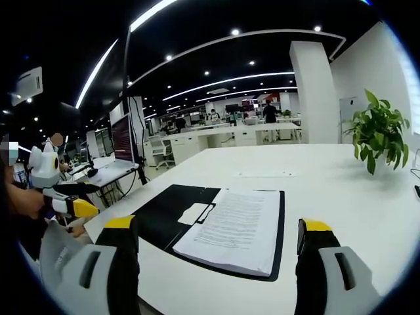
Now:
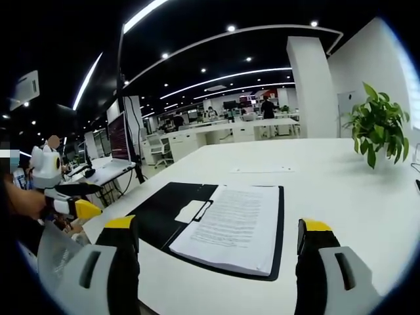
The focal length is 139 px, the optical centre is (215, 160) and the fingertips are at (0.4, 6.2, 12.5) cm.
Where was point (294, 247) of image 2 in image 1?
[294, 247]
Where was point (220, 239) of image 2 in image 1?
[223, 241]
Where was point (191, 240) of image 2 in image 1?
[194, 241]
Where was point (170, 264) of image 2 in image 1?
[173, 264]
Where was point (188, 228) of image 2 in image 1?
[191, 230]
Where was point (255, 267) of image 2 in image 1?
[256, 267]
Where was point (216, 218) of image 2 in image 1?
[218, 221]
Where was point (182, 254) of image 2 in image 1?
[186, 254]
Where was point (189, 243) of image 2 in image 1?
[193, 244]
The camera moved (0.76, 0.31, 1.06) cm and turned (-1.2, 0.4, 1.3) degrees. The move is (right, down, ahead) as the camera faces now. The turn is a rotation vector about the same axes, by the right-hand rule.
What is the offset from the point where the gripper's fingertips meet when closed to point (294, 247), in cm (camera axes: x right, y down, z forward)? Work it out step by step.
Match in image 1: (294, 247)
Lens distortion: too large to triangulate
Depth by eye ≈ 20.3 cm
Right of the camera ≈ 15.8 cm
Down from the camera ≈ 17.2 cm
From the fingertips = (right, down, depth) - fingertips = (15.8, 17.2, 20.3) - (0.4, 6.2, 12.5) = (15.4, 11.0, 7.8) cm
Would closing now pinch that exact spot? no
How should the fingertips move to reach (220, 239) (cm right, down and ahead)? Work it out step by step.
Match in image 1: (223, 241)
Lens distortion: too large to triangulate
Depth by eye ≈ 26.0 cm
Right of the camera ≈ 1.1 cm
Down from the camera ≈ 16.8 cm
From the fingertips = (right, down, depth) - fingertips = (1.1, 16.8, 26.0) - (0.4, 6.2, 12.5) = (0.7, 10.6, 13.5) cm
Would closing now pinch that exact spot? no
